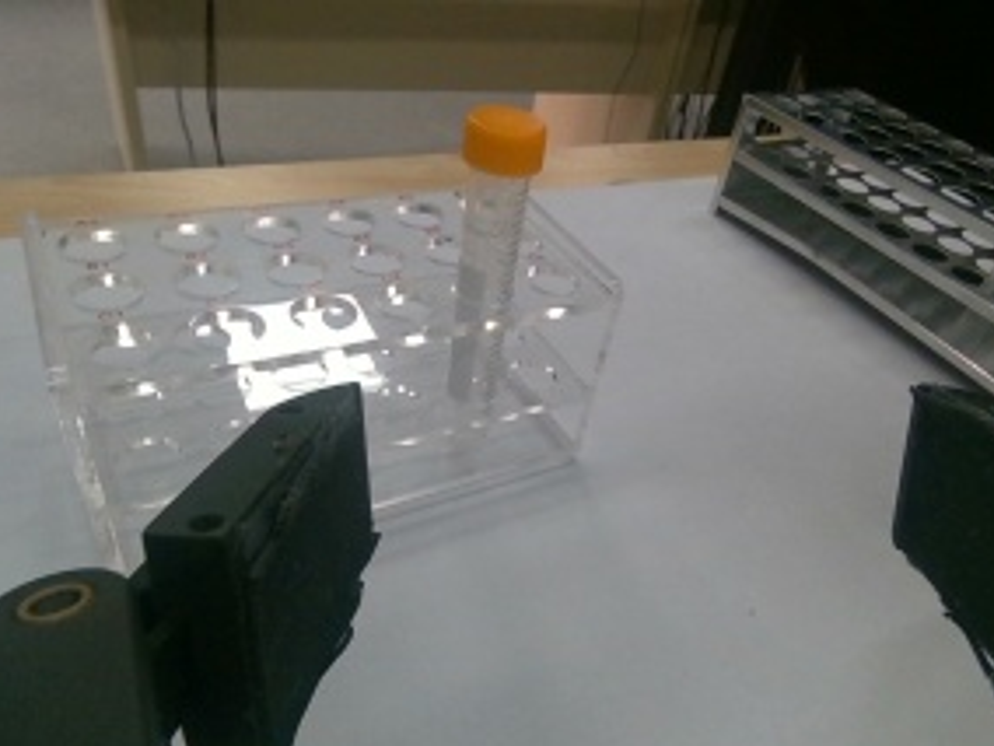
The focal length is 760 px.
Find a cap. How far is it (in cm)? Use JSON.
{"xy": [502, 131], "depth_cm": 18.6}
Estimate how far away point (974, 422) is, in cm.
8.7
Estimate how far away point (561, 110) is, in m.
2.234
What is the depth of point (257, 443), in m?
0.080
